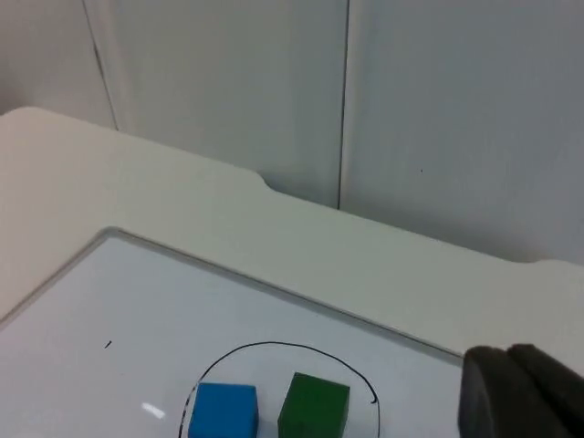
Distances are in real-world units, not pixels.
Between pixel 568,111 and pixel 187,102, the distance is 495 millimeters.
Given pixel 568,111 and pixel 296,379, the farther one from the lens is pixel 568,111.
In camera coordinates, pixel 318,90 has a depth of 690 millimeters.
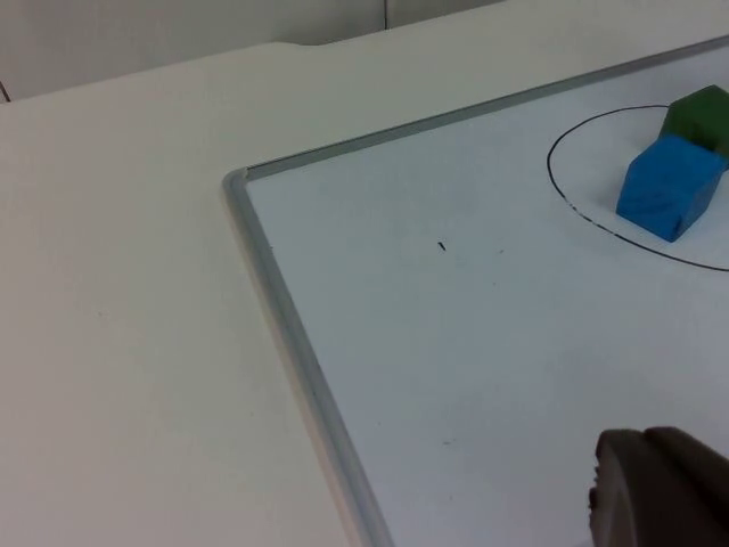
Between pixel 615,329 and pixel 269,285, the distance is 242 millimeters.
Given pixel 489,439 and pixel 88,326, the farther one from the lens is pixel 88,326.
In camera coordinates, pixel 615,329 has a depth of 471 millimeters.
